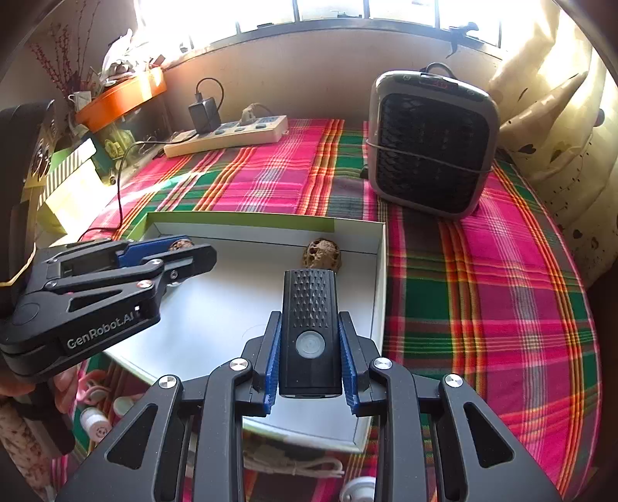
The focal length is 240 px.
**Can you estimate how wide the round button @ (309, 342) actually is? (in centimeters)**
About 1.3 cm.

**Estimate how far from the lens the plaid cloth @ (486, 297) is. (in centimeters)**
About 15.5 cm.

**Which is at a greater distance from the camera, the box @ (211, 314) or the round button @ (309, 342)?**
The box.

